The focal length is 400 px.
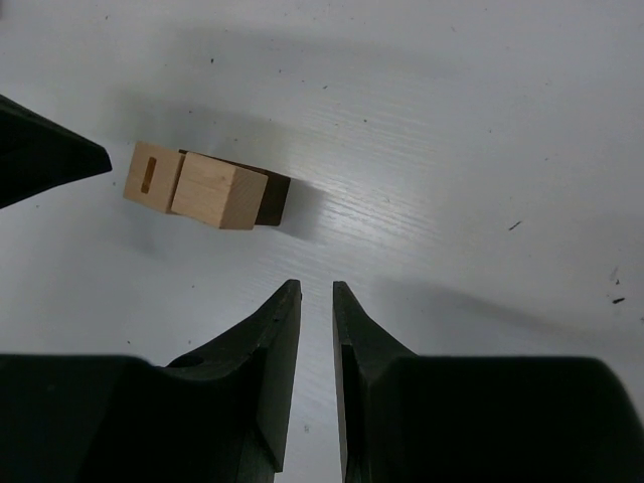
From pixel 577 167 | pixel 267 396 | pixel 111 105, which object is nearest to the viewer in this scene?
pixel 267 396

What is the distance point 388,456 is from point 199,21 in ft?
0.95

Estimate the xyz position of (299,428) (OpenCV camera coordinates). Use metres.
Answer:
(-0.018, 0.108, 0.223)

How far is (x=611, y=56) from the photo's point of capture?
0.18m

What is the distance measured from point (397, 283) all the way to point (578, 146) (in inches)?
4.22

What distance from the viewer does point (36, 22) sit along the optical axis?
30.8cm

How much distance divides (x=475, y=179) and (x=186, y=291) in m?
0.19

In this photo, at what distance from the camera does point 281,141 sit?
234 millimetres

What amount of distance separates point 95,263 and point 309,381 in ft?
0.60

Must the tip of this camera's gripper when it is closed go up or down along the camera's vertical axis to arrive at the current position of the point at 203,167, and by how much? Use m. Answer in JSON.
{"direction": "up", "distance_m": 0.052}

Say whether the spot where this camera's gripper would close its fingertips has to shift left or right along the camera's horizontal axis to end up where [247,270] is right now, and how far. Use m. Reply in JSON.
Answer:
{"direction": "left", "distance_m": 0.045}

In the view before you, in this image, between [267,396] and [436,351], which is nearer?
[267,396]

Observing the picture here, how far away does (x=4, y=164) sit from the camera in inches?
7.50

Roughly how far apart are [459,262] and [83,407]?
0.19 metres

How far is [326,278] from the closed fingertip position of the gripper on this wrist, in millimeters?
75

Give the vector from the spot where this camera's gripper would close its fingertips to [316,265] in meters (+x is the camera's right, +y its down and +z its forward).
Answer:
(-0.002, -0.004, 0.077)

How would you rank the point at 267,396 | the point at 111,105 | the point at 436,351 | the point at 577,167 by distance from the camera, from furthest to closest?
1. the point at 111,105
2. the point at 436,351
3. the point at 577,167
4. the point at 267,396

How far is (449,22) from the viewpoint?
0.20 metres

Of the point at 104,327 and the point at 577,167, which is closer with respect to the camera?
the point at 577,167

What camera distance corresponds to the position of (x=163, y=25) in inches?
10.44

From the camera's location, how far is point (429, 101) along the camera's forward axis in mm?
205

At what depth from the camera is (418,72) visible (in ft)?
0.68

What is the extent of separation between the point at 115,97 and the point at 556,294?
30.6 cm

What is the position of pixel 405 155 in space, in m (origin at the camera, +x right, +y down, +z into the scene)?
(0.039, -0.044, 0.209)

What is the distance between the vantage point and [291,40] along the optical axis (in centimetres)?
23.2

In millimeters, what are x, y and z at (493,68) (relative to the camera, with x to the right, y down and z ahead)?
(81, -84, 194)

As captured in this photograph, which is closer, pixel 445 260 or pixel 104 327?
pixel 445 260
